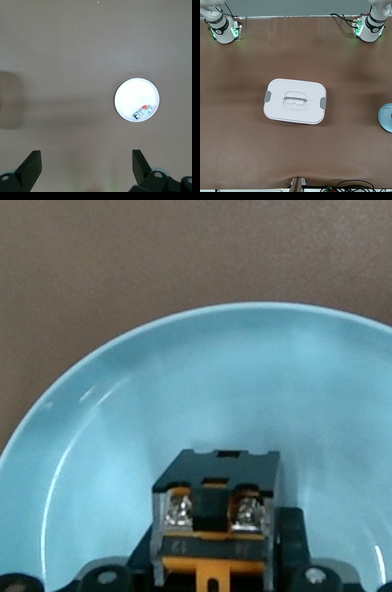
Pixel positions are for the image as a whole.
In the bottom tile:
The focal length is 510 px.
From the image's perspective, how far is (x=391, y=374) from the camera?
146 mm

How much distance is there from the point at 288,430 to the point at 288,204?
2.78 inches

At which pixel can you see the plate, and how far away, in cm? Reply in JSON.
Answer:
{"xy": [388, 420], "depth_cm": 15.3}

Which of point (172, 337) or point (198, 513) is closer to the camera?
point (198, 513)

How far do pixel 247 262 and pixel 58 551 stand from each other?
0.385ft

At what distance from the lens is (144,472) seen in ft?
0.57

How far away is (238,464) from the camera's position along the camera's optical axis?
138 mm

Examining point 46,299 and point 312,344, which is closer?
point 312,344

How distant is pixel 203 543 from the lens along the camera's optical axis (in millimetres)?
121

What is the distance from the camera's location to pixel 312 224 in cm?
15.1

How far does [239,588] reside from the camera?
0.12 metres

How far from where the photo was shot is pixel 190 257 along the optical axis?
16.2 centimetres

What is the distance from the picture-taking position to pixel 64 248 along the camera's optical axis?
0.17 metres

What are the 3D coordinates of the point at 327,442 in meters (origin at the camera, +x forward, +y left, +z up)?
(0.159, -0.042, -0.015)

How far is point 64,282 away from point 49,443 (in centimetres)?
5.3

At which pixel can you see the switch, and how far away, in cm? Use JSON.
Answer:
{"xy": [215, 521], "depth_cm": 12.0}

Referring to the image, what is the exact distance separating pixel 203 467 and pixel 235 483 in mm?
15

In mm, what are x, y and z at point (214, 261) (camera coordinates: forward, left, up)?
(161, -6, 43)

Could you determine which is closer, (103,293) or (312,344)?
(312,344)
